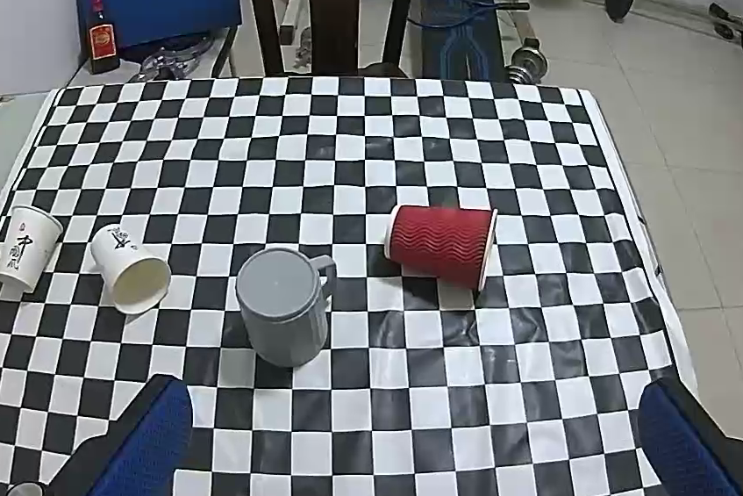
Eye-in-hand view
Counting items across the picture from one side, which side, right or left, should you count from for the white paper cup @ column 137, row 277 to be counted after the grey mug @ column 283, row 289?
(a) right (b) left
(a)
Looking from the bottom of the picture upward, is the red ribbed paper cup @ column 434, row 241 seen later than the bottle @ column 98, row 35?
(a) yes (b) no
(b)
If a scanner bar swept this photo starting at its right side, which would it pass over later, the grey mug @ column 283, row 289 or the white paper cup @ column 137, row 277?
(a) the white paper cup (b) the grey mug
(a)
